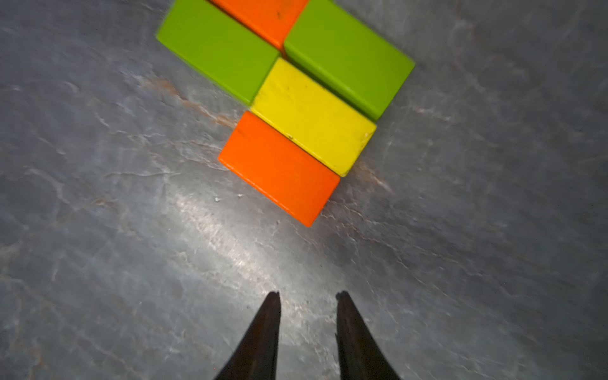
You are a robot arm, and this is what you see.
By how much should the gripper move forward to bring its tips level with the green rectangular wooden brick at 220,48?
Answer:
6.4 cm
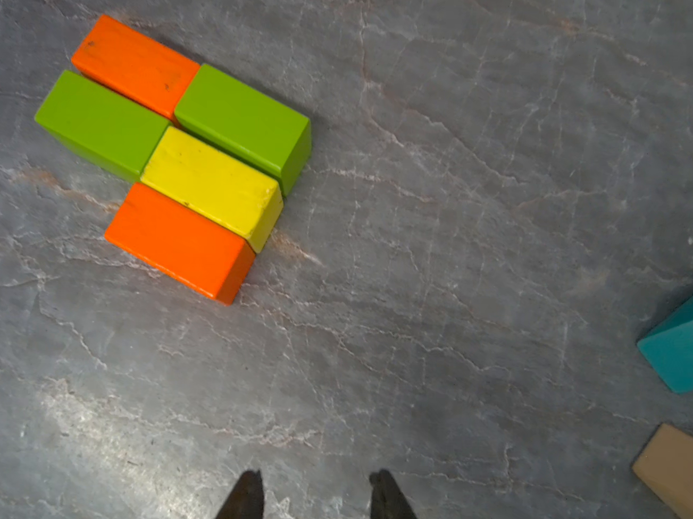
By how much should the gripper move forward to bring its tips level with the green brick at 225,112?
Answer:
12.9 cm
